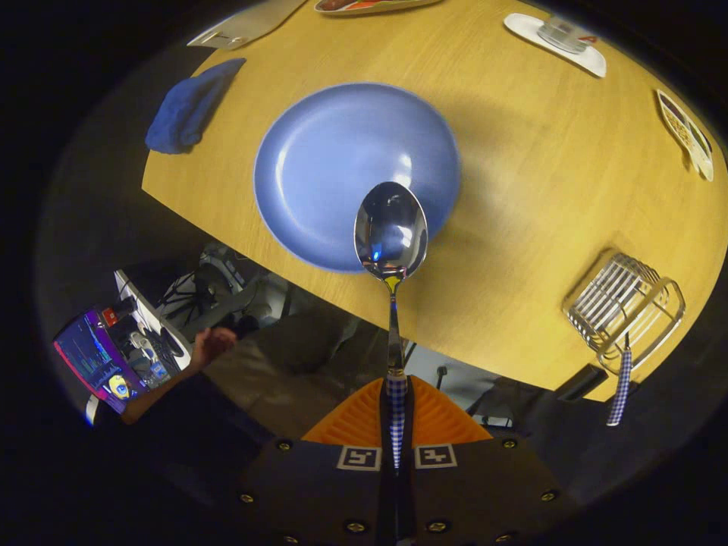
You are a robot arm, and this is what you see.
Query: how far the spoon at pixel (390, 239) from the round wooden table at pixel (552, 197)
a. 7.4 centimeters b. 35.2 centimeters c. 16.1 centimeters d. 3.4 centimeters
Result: c.
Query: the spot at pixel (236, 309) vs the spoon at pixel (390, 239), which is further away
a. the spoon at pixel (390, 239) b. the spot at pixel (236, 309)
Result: b.
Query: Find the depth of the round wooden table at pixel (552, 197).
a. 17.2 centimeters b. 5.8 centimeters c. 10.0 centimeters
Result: a.
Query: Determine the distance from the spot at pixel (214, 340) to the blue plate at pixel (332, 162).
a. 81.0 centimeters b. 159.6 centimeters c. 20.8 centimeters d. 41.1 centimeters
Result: d.
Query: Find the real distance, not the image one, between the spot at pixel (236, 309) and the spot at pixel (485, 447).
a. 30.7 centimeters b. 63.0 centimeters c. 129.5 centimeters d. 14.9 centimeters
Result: c.
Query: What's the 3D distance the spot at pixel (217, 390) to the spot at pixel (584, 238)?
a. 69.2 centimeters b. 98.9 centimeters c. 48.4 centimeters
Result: c.
